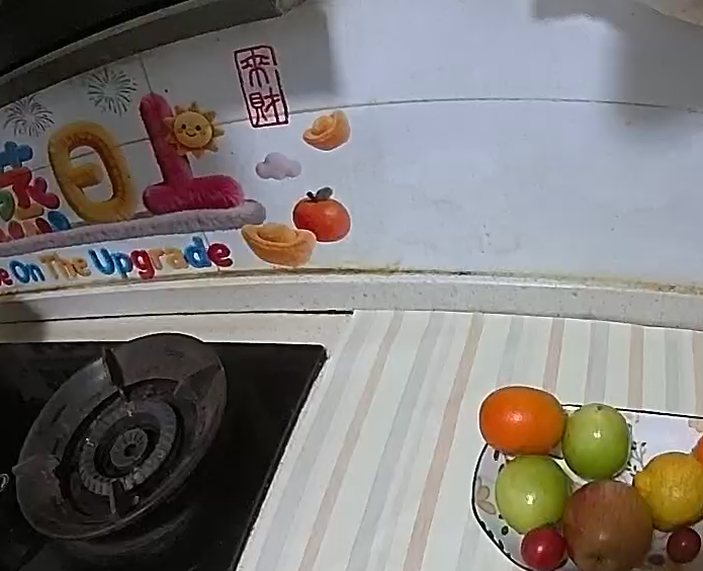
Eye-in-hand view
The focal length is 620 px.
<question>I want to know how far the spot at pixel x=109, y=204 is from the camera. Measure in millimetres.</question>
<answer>713 mm from the camera.</answer>
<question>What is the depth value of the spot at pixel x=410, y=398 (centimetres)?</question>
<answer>I'd say 56.5 cm.</answer>
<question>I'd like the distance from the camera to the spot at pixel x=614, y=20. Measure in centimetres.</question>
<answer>It's roughly 42.0 cm from the lens.</answer>
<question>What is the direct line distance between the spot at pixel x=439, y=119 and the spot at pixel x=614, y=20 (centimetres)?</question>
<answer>Around 17.1 cm.</answer>
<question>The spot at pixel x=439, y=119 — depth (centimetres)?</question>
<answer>52.9 cm from the camera.</answer>
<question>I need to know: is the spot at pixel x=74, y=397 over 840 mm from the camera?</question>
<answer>no</answer>
